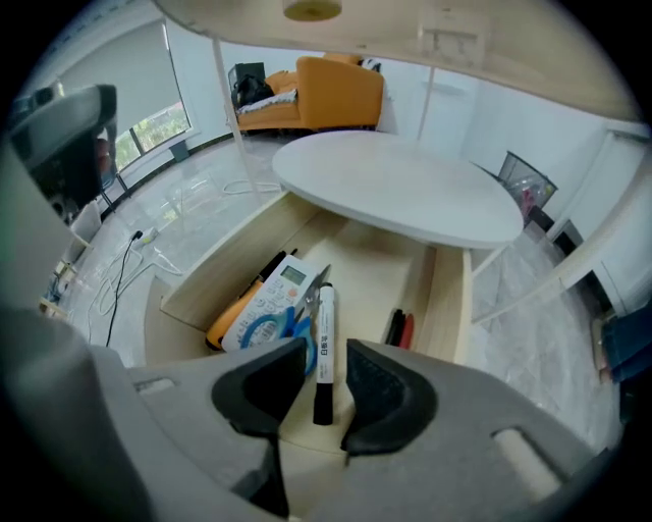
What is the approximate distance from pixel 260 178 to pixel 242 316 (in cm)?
70.6

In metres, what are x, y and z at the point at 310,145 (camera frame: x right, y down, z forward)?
(-0.032, -0.227, 0.257)

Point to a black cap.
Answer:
(323, 404)

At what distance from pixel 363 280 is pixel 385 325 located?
0.07m

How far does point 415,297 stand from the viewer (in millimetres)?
194

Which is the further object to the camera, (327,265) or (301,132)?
(301,132)

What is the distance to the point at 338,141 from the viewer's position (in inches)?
10.88

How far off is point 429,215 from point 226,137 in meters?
3.48

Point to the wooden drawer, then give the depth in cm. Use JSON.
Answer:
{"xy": [450, 297], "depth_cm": 13.1}

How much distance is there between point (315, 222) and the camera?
0.939 feet

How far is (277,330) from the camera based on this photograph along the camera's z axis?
0.14 meters

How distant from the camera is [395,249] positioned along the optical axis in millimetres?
246

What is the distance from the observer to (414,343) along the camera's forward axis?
0.16 meters

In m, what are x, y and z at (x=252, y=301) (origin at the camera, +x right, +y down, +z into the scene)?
(-0.081, 0.043, 0.156)

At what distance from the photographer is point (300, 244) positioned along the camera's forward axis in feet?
0.84

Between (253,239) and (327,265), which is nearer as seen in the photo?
(253,239)

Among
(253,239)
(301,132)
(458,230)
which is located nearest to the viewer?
(458,230)

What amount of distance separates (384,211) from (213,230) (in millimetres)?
522

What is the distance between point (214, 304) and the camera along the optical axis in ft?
0.52

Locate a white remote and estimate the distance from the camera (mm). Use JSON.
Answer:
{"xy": [266, 297], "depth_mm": 161}
